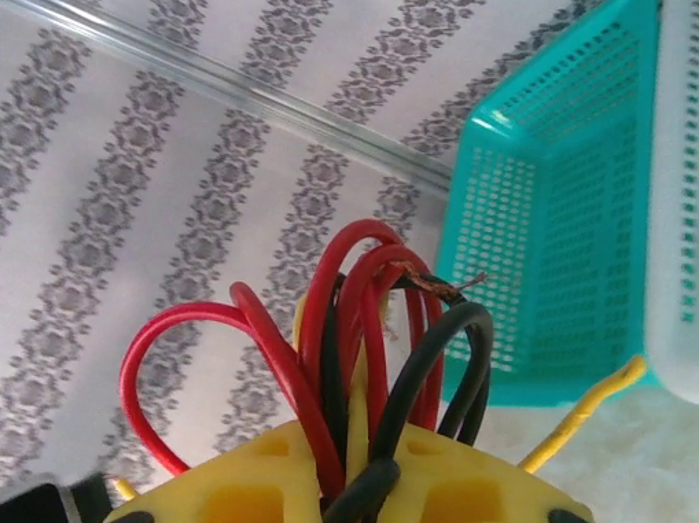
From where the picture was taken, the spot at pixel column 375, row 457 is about 7.9 centimetres away.
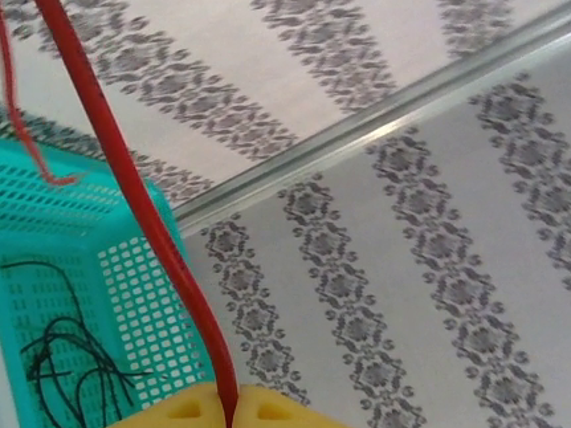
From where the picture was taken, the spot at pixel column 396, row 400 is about 65.9 centimetres away.
